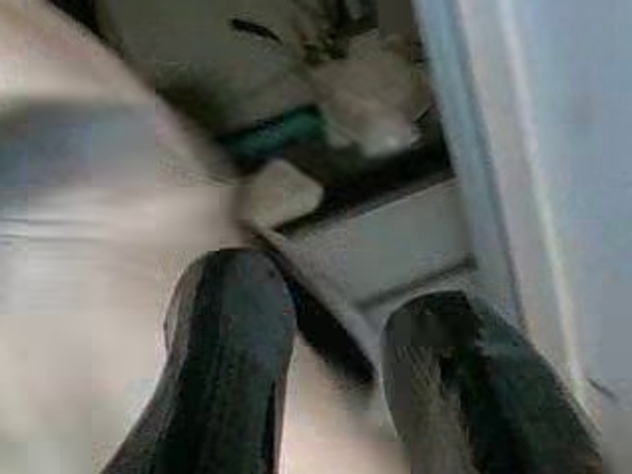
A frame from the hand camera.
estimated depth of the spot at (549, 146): 308 millimetres
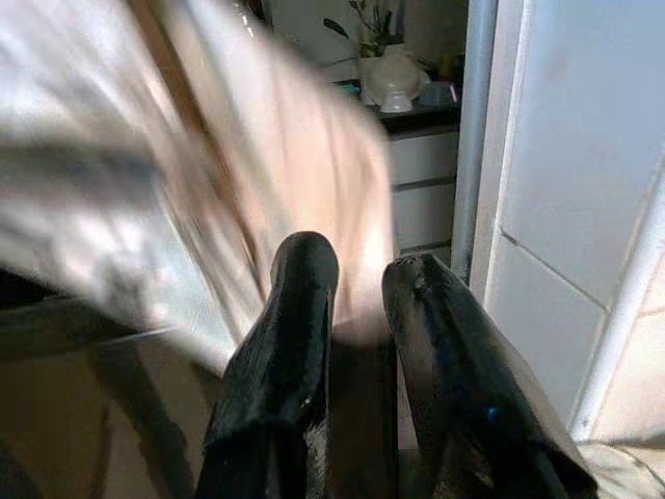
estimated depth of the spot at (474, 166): 325 millimetres
